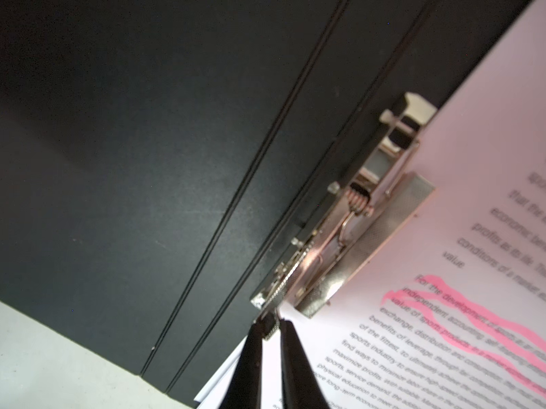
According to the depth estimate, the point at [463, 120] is 7 cm from the camera.
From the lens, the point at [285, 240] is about 9 cm away.
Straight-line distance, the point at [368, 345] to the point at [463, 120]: 10 cm.
